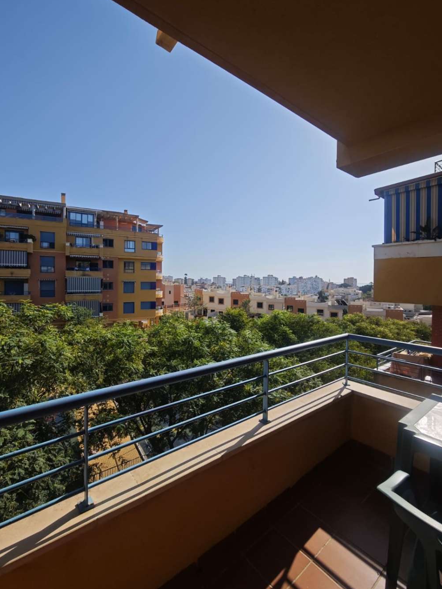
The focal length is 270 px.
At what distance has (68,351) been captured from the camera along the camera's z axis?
739 centimetres

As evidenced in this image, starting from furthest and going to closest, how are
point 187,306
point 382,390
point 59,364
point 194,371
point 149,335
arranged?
point 187,306
point 149,335
point 59,364
point 382,390
point 194,371

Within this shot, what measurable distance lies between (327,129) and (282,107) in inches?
16.7

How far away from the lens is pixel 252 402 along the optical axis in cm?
762

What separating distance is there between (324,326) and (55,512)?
12748 mm

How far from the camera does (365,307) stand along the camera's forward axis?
36.9 metres

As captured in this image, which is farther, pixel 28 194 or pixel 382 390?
pixel 28 194

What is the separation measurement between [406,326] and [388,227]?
14.0 m

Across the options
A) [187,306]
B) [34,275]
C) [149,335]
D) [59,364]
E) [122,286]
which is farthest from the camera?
[187,306]

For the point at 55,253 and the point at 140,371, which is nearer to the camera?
the point at 140,371

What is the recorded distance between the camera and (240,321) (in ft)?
43.3

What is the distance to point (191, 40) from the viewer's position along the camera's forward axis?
1349 mm

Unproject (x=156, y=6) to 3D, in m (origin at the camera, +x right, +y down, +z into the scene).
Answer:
(-0.30, -1.32, 1.17)

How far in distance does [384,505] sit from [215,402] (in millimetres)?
5896

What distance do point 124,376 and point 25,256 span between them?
18200 millimetres

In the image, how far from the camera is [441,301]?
535 cm

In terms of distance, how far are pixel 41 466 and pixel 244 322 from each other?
30.9 feet

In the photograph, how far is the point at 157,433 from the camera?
4.11 feet

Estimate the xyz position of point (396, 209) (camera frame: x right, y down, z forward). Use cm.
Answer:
(432, -213, 677)

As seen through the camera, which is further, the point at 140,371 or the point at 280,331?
the point at 280,331

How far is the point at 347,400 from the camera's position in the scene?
241 cm

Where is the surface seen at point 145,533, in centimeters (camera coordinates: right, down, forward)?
(-34, 108, 127)

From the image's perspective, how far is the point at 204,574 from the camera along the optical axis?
142 cm
